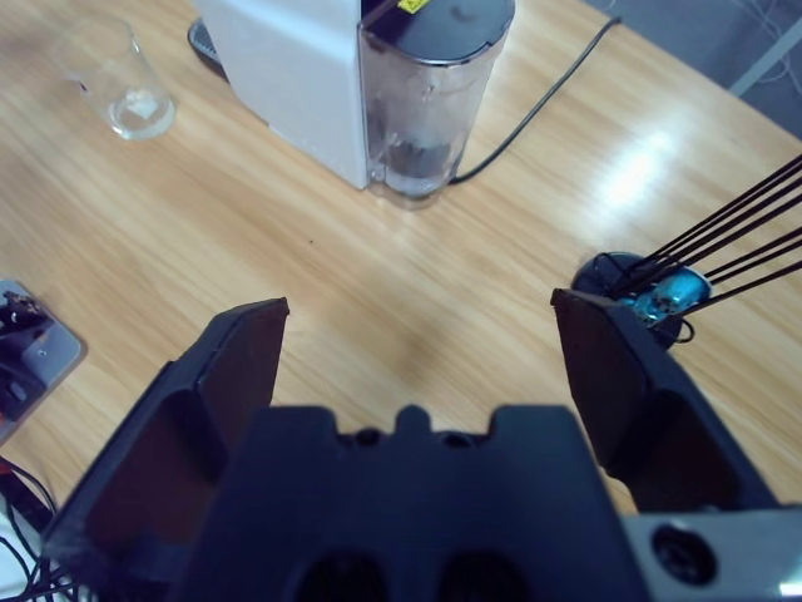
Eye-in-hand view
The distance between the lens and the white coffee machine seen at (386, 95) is 26 centimeters.
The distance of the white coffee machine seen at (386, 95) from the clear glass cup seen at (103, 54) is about 39 centimeters.
